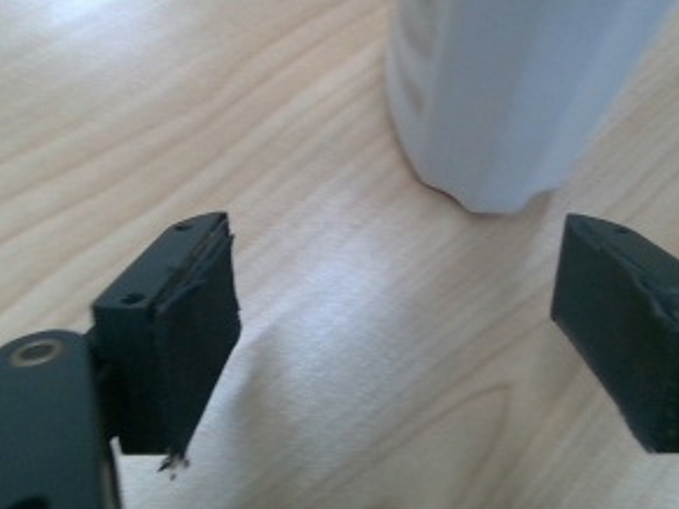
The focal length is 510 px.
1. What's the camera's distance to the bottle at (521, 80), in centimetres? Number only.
10.3
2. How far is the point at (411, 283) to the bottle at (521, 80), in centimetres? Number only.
5.7
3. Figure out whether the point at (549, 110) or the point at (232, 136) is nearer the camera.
point at (549, 110)
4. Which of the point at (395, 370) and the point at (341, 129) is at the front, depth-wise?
point at (395, 370)
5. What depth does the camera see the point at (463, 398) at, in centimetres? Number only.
12.2
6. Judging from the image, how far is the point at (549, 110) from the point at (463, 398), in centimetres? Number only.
6.9
